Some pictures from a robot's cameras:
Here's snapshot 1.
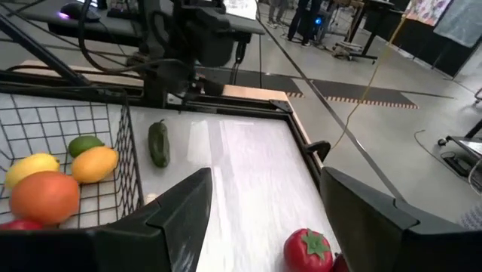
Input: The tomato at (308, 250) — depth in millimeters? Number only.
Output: 336
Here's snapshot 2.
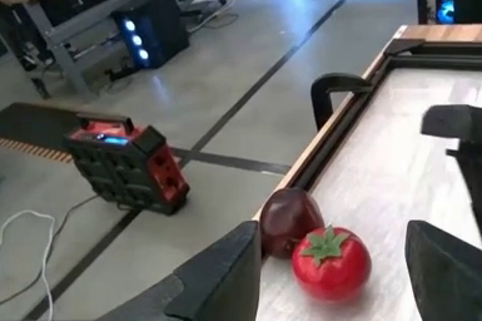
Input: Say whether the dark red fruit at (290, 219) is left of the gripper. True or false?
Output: true
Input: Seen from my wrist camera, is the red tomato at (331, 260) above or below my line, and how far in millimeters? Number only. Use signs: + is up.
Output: -136
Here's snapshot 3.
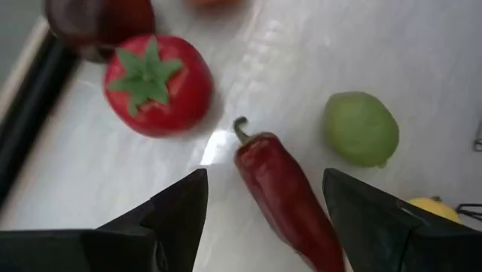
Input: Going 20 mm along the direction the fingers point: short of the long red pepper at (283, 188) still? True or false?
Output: true
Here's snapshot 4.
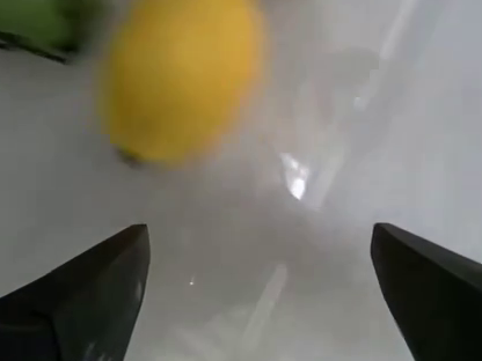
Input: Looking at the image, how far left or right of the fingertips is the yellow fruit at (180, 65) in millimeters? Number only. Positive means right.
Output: -24
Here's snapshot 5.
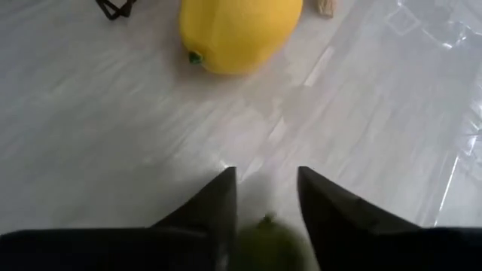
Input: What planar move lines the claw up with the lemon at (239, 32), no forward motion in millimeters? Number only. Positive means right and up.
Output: -12, +61
